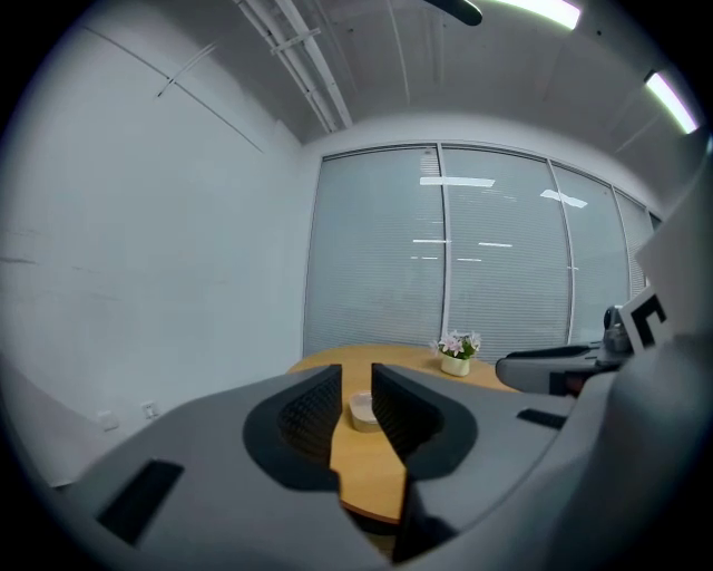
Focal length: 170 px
Check whether the distance from the camera to the dish at 362,410 is below 60 cm.
Yes.
Guess how far the point at 361,194 is from the lens. Tell me briefly.
Depth: 121.2 cm.
Measure the straight-line distance from the point at 296,184 to the dish at 362,410. Answer in a sentence.
It's about 165.8 cm.
Depth to the point at 362,326, please. Tell me briefly.
Around 114.8 cm.
distance camera the point at 305,134
Tell me briefly.
Roughly 136.8 cm.
distance camera the point at 250,260
Answer in a sentence.
I'd say 97.4 cm.
